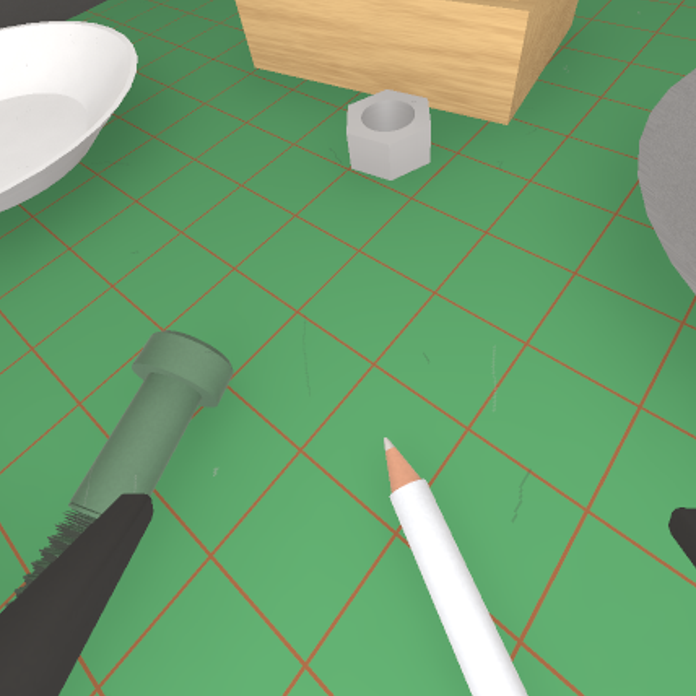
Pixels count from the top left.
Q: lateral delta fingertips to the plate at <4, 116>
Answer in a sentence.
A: To be in line with the plate at <4, 116>, the fingertips should slide 19.7 centimetres left.
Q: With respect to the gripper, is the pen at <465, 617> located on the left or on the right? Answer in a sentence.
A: To bring the tool in line with the pen at <465, 617>, nudge it right.
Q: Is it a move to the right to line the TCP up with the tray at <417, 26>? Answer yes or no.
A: Yes
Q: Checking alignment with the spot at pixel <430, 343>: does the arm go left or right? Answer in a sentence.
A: From the hand's current position, the spot at pixel <430, 343> is to the right.
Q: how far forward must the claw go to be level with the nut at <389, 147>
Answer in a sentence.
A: The axial distance from the jaws to the nut at <389, 147> is 10.9 centimetres.
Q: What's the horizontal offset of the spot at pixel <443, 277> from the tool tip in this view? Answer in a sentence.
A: Laterally, the spot at pixel <443, 277> lies away from the gripper tips by 1.8 centimetres right.
